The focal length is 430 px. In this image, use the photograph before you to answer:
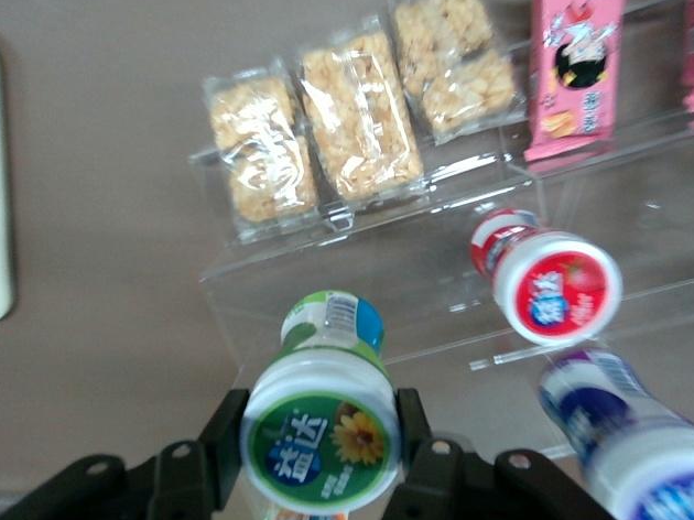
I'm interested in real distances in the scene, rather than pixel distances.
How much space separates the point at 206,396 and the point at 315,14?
0.362 meters

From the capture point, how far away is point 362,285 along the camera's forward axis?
38.4 centimetres

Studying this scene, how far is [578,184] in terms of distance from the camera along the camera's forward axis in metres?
0.350

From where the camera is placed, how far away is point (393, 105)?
0.294m

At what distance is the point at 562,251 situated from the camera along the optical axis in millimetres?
194

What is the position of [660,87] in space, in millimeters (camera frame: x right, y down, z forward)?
(243, -134, 323)

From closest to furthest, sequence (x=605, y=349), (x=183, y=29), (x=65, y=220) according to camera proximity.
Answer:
(x=605, y=349) → (x=183, y=29) → (x=65, y=220)

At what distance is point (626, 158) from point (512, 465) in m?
0.338

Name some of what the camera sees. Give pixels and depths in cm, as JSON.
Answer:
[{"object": "green gum", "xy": [321, 430], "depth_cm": 13.4}]

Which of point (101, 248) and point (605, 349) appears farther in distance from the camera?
point (101, 248)

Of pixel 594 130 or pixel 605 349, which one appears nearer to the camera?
pixel 605 349

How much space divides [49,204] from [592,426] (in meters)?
0.439

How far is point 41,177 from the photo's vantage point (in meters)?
0.371

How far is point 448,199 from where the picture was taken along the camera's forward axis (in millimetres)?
339

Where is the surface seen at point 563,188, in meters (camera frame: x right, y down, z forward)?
(0.181, -0.060, 0.351)

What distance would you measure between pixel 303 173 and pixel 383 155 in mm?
59

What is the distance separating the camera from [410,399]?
0.133m

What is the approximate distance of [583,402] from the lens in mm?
200
